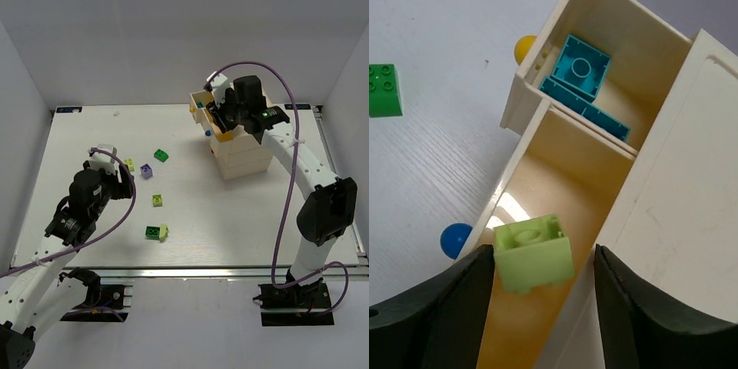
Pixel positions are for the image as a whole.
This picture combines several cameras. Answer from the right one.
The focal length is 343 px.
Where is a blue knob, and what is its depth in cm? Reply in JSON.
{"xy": [455, 238], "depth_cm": 17.3}
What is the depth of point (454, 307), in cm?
9.3
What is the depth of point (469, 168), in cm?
37.4
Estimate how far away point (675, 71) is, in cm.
19.6
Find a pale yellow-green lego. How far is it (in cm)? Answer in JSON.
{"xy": [533, 253], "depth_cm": 13.7}
